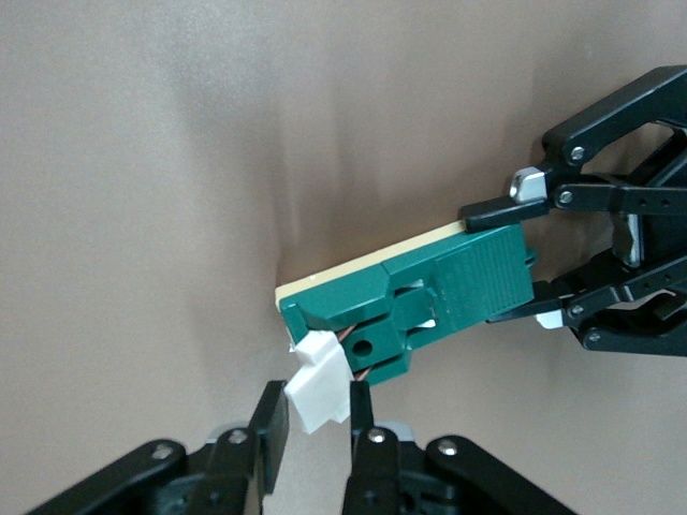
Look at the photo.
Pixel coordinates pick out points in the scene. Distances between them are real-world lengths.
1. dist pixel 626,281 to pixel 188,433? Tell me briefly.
distance from pixel 626,281 to pixel 188,433 is roughly 23.6 cm
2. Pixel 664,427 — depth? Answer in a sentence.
In this image, the depth of pixel 664,427 is roughly 28.5 cm.
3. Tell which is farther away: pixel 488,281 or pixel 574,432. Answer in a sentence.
When pixel 488,281 and pixel 574,432 are compared by camera distance, the farther is pixel 574,432.
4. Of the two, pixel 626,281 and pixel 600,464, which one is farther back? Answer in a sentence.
Comparing pixel 600,464 and pixel 626,281, the more distant object is pixel 600,464.
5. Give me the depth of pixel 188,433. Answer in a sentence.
The distance between the camera and pixel 188,433 comes out to 22.8 cm.
